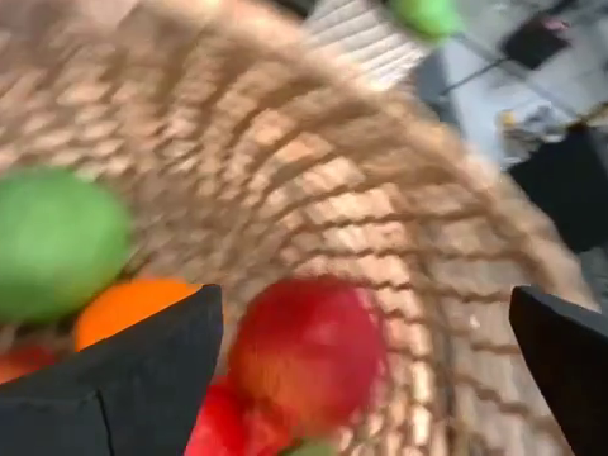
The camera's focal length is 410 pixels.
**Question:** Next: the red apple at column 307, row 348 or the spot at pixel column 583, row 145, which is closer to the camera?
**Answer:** red apple at column 307, row 348

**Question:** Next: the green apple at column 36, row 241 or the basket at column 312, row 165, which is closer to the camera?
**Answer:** green apple

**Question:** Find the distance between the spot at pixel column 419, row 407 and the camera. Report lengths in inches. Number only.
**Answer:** 10.6

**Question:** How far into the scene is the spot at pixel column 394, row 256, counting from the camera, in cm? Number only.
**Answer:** 27.6

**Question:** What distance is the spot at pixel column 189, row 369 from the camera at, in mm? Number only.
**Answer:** 87

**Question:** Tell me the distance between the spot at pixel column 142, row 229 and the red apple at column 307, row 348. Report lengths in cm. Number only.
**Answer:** 15.7

